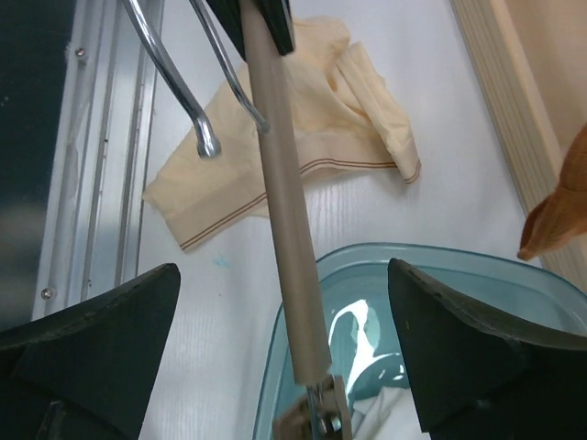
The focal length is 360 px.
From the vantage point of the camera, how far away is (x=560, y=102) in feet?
1.262

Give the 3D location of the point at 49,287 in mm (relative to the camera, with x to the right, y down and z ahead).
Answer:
(-227, 60, 330)

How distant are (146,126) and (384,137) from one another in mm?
233

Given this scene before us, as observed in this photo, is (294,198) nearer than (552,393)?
No

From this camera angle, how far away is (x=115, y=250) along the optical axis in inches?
13.37

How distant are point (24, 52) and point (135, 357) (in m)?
0.407

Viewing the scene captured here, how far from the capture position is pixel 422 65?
0.387 metres

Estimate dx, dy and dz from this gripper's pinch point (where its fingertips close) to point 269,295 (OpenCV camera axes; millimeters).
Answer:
(-19, 49, 192)

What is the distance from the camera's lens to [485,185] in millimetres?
370

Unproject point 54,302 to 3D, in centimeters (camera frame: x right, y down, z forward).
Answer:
(-22.0, 7.4, 32.8)

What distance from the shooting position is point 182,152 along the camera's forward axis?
34.8cm

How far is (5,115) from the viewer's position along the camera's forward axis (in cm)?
35.5

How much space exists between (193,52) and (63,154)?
0.166 metres

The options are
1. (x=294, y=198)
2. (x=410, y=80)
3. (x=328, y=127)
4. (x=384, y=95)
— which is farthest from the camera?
(x=410, y=80)

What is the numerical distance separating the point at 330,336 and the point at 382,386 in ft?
0.215

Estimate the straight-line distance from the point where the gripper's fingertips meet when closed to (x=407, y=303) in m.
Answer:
0.051

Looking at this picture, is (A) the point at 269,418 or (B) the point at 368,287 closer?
(A) the point at 269,418

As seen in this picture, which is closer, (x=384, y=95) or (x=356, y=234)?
(x=384, y=95)

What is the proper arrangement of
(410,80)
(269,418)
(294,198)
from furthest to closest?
1. (410,80)
2. (269,418)
3. (294,198)

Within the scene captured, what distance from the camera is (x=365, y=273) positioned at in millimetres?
295

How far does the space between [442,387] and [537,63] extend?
0.431m

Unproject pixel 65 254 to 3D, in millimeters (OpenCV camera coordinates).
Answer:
(-215, 30, 336)

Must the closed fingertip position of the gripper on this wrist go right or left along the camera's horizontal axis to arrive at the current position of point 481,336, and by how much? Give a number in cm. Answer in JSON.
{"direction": "right", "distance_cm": 4.3}

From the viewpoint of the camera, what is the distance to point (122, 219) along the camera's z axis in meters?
0.345

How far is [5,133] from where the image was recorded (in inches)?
13.85

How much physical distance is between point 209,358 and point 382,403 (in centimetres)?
15.7

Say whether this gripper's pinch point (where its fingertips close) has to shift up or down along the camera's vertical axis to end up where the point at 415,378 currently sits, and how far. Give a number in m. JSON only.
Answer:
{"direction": "down", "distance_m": 0.031}
